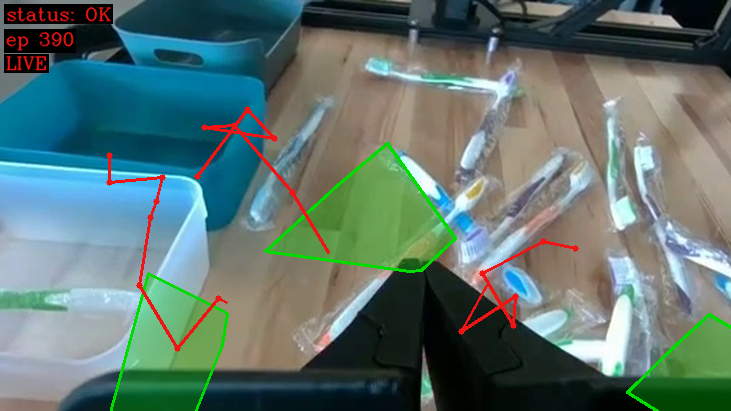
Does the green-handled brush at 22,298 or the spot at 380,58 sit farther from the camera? spot at 380,58
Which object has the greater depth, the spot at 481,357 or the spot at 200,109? spot at 200,109
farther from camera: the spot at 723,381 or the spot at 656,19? spot at 656,19
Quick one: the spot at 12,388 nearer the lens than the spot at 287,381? nope
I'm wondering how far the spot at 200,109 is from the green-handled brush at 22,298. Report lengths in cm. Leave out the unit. 21.2
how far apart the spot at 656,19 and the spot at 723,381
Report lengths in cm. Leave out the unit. 85.1
